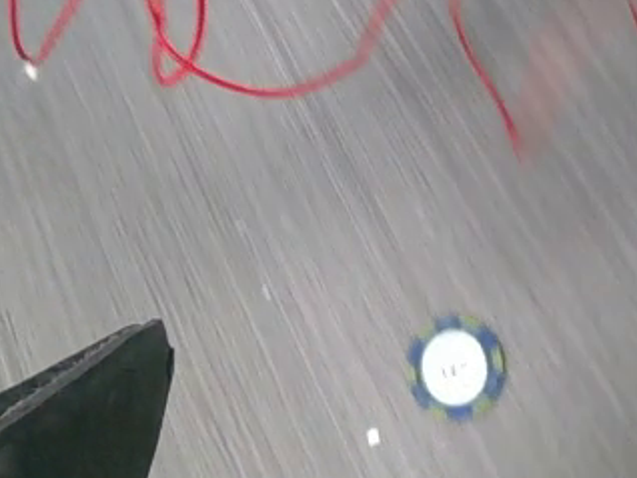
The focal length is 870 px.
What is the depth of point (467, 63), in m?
0.37
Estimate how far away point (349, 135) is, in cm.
38.5
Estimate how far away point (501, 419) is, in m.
0.34
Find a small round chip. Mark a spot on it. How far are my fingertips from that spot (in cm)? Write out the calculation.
Where the fingertips would meet: pixel (403, 352), depth ≈ 14.9 cm
Small round chip: pixel (455, 363), depth ≈ 34.4 cm
Ahead = object depth - fingertip depth = 34.4 - 14.9 = 19.5 cm
Right of the fingertips ≈ 1.7 cm
Down from the fingertips ≈ 2.6 cm
Distance = √(ahead² + right² + down²) = √(19.5² + 1.7² + 2.6²) = 19.7 cm
